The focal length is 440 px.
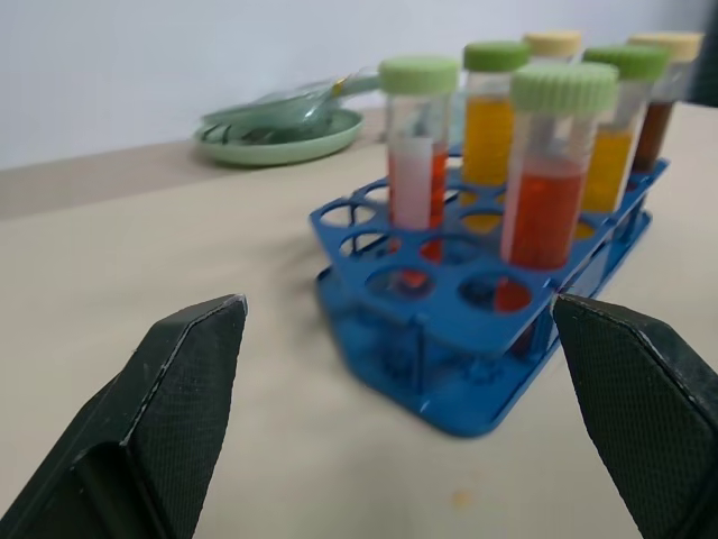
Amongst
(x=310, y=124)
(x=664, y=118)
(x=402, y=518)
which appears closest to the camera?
(x=402, y=518)

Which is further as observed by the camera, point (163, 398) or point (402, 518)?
point (402, 518)

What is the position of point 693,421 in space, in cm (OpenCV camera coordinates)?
(4.6, 2.0, 6.0)

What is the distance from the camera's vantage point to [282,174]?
0.446 metres

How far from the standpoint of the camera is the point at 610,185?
213 mm

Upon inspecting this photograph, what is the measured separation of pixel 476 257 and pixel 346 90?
34.9cm

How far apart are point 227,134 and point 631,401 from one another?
19.71 inches

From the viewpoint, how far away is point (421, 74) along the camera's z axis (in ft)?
0.606

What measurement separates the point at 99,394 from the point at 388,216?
0.181 meters

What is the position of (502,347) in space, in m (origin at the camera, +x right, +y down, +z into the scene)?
(0.048, 0.025, 0.146)

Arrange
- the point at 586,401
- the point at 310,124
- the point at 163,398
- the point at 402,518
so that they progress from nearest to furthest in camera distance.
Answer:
the point at 163,398 → the point at 586,401 → the point at 402,518 → the point at 310,124

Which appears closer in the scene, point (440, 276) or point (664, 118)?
point (440, 276)

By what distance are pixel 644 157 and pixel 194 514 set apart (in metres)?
0.290

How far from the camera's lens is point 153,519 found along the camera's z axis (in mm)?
61

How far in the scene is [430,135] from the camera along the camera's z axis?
0.197 m

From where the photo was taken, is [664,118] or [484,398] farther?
[664,118]

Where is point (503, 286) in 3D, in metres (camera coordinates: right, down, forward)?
(0.060, 0.006, 0.183)

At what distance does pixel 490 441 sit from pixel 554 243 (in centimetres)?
8.0

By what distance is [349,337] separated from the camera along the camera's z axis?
0.212 metres

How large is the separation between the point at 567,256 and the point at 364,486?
0.121 metres

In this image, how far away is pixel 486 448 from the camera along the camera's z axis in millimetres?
159

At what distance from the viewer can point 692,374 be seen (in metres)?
0.064

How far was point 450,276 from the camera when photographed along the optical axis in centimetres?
18.6
